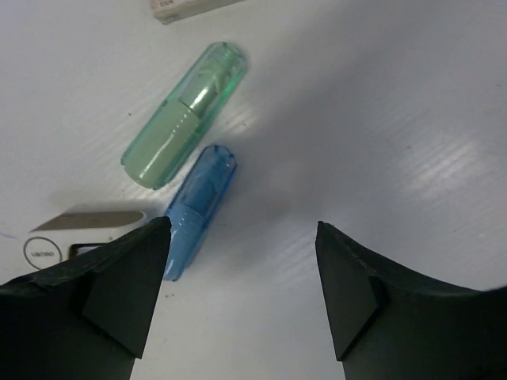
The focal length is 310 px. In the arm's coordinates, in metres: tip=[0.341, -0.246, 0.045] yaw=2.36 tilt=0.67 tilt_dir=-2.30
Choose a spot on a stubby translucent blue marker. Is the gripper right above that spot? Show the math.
Stubby translucent blue marker: pixel (191, 211)
Where the gripper would land: (245, 210)
Error right in the picture ≈ -0.028 m
Error up in the picture ≈ 0.002 m
Picture right, in the arm's axes = (cos(yaw), sin(yaw)) = (cos(2.36), sin(2.36)) = (-0.710, 0.704)
Picture up, in the arm's axes = (-sin(yaw), cos(yaw)) = (-0.704, -0.710)
Move = error right × picture right + error up × picture up = -0.028 × (-0.710, 0.704) + 0.002 × (-0.704, -0.710) = (0.018, -0.021) m
Target = tip + move = (0.341, -0.246) + (0.018, -0.021) = (0.359, -0.267) m
Length of the move = √(0.018² + (-0.021)²) = 0.028 m
Lined up (within 0.02 m)? 0.028 ≥ 0.02, so no
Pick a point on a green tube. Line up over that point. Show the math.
Green tube: pixel (159, 150)
Where the gripper would land: (245, 210)
Error right in the picture ≈ -0.043 m
Error up in the picture ≈ 0.035 m
Picture right, in the arm's axes = (cos(yaw), sin(yaw)) = (cos(2.36), sin(2.36)) = (-0.710, 0.704)
Picture up, in the arm's axes = (-sin(yaw), cos(yaw)) = (-0.704, -0.710)
Move = error right × picture right + error up × picture up = -0.043 × (-0.710, 0.704) + 0.035 × (-0.704, -0.710) = (0.006, -0.055) m
Target = tip + move = (0.341, -0.246) + (0.006, -0.055) = (0.347, -0.301) m
Length of the move = √(0.006² + (-0.055)²) = 0.055 m
Already lined up (within 0.02 m)? 0.055 ≥ 0.02, so no
